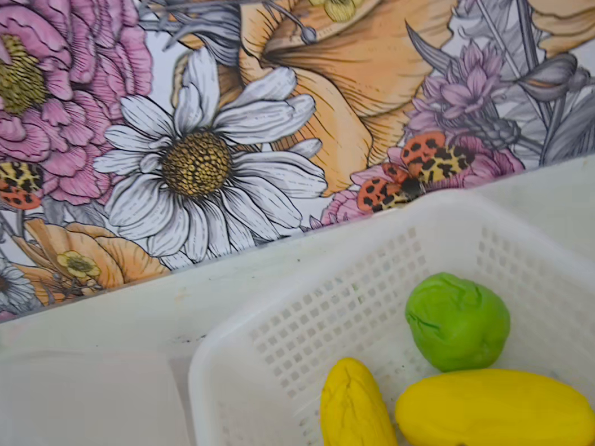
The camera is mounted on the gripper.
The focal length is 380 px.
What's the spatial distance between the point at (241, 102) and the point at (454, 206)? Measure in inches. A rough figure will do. about 10 in
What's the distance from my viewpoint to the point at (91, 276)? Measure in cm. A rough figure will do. about 64 cm
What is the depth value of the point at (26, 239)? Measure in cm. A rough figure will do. about 60 cm
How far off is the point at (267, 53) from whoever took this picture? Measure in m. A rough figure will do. about 0.41 m
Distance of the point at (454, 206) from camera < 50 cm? yes
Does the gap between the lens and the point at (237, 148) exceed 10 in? yes
